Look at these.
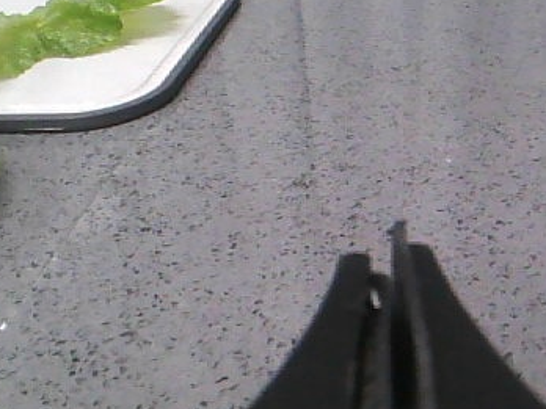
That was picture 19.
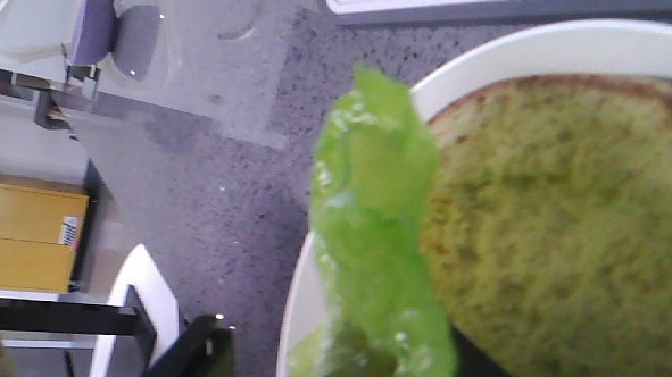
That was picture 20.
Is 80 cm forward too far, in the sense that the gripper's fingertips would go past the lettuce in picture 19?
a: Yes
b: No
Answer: a
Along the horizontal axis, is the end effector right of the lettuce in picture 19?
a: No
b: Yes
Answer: b
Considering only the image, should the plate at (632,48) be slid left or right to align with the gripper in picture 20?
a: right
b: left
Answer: b
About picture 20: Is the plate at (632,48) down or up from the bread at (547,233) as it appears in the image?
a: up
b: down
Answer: a
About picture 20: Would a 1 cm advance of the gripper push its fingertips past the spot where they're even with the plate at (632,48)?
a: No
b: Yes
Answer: a
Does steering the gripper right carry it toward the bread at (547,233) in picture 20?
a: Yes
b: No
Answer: a
